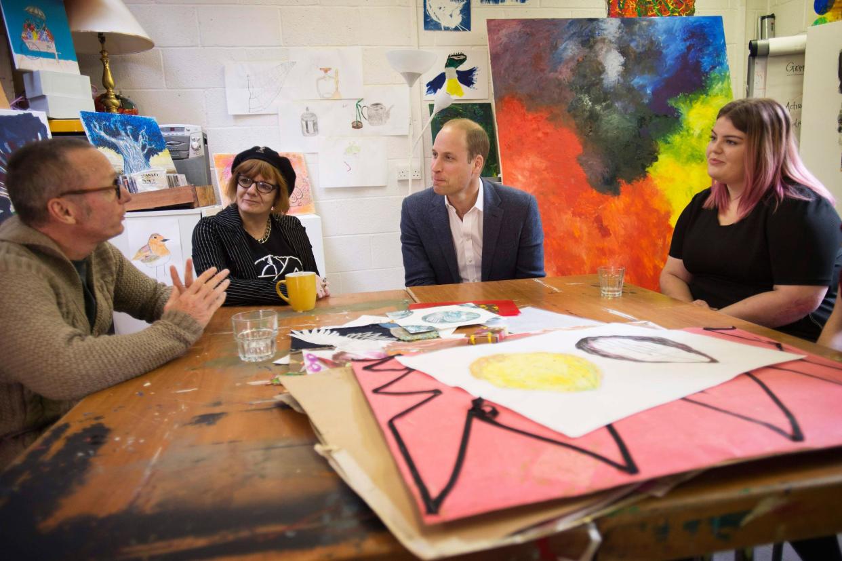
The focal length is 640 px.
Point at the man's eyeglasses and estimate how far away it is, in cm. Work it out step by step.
Location: (94, 190)
Opposite edges: (58, 195), (119, 187)
Size in the image = sqrt((119 - 58)^2 + (195 - 187)^2) = 62 px
Physical size ≈ 14.5 cm
Distance = focal length * physical size / size in the image = 640 * 14.5 / 62 = 149.7 cm
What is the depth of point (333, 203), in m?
3.162
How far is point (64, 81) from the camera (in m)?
2.417
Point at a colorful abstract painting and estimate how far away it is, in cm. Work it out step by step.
Location: (607, 131)
Opposite edges: (607, 20), (607, 262)
Size in the image = 262 - 20 = 242 px
Physical size ≈ 118.8 cm
Distance = focal length * physical size / size in the image = 640 * 118.8 / 242 = 314.2 cm
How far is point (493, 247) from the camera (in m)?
2.238
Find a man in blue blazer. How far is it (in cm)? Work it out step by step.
Location: (468, 218)
Opposite edges: (443, 127), (485, 279)
Size in the image = sqrt((485 - 443)^2 + (279 - 127)^2) = 158 px
Physical size ≈ 57.3 cm
Distance = focal length * physical size / size in the image = 640 * 57.3 / 158 = 232.1 cm
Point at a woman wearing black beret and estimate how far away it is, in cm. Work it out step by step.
Location: (255, 232)
Opposite edges: (253, 304), (257, 146)
Size in the image = sqrt((257 - 253)^2 + (304 - 146)^2) = 158 px
Physical size ≈ 53.8 cm
Distance = focal length * physical size / size in the image = 640 * 53.8 / 158 = 217.9 cm
